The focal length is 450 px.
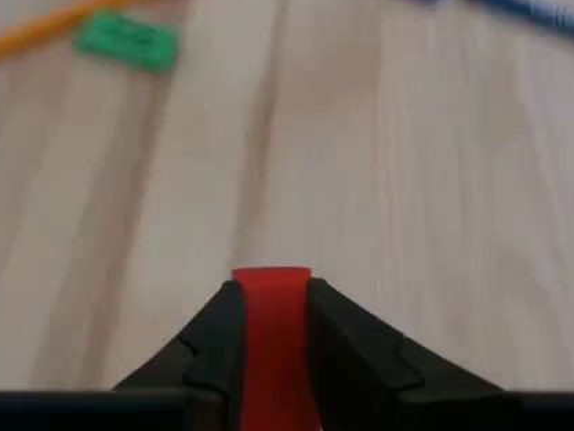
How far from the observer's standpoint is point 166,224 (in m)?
0.170

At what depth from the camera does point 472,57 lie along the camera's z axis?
0.741 feet

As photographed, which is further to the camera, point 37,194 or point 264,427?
point 37,194

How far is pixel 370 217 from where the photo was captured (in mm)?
184

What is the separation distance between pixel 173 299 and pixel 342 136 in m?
0.100

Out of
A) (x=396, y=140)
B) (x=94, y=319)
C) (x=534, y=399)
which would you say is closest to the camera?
(x=534, y=399)

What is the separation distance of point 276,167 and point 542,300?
11.3 cm

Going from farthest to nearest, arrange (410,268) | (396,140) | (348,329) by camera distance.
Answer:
(396,140) → (410,268) → (348,329)

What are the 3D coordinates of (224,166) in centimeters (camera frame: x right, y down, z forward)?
(-2.7, -2.0, 18.4)

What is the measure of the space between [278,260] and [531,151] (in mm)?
123

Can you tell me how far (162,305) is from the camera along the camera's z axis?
158mm

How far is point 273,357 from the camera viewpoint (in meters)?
0.092

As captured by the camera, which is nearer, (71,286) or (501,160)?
(71,286)

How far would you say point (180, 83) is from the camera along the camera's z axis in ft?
0.651

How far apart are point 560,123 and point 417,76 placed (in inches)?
2.58

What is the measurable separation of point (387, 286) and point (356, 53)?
4.46 inches

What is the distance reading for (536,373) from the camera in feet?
0.548

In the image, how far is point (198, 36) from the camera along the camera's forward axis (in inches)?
8.31

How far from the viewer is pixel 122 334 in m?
0.151

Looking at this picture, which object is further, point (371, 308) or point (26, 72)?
point (26, 72)

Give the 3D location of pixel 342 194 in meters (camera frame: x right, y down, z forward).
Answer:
(0.022, -0.009, 0.186)

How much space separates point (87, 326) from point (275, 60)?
143 mm

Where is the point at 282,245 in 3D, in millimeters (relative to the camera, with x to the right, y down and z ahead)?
(-3, 12, 174)
